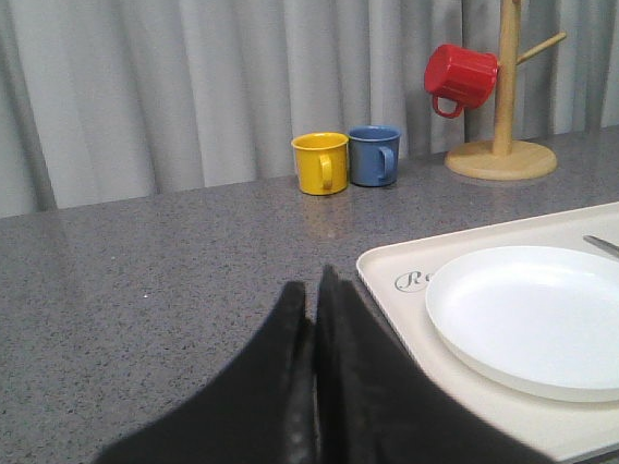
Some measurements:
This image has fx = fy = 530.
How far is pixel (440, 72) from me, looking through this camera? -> around 68.7 centimetres
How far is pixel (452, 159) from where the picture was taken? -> around 78.1 centimetres
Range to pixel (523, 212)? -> around 61.9 centimetres
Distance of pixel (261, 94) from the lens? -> around 76.7 centimetres
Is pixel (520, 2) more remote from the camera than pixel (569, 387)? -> yes
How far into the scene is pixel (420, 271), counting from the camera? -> around 51.2 centimetres
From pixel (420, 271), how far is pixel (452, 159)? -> around 32.4 centimetres
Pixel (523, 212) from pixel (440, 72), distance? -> around 21.3 centimetres
